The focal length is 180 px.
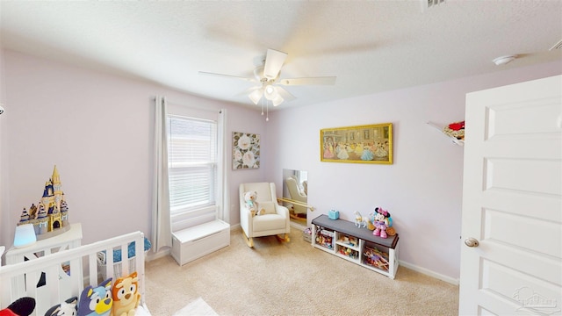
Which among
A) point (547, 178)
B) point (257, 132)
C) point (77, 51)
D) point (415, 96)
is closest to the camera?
point (547, 178)

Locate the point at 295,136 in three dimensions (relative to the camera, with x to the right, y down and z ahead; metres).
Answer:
(0.26, -0.39, 3.36)

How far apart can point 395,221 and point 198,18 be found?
9.39 ft

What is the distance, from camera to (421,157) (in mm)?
2168

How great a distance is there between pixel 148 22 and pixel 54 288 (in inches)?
65.9

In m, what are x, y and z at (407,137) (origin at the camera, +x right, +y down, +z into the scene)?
(1.55, -0.25, 2.24)

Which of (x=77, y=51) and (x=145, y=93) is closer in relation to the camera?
(x=77, y=51)

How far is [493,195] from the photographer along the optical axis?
108cm

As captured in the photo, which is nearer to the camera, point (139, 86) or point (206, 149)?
point (139, 86)

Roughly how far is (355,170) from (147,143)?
2798mm

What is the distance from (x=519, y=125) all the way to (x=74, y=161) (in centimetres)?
345

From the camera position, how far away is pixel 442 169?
80.3 inches

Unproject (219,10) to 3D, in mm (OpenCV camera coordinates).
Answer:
(-353, -843, 1048)

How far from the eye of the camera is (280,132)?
3.58 m

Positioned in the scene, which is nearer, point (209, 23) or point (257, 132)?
point (209, 23)

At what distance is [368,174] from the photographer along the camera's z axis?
256 centimetres

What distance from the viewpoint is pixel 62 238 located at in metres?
1.43

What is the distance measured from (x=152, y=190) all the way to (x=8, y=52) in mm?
1640

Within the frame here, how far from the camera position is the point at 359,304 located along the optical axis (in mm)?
1724

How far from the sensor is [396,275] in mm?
2137

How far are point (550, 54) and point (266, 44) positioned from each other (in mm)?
2253

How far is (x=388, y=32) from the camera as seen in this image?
123cm

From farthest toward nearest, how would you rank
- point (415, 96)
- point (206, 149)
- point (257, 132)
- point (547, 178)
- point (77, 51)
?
point (257, 132) → point (206, 149) → point (415, 96) → point (77, 51) → point (547, 178)
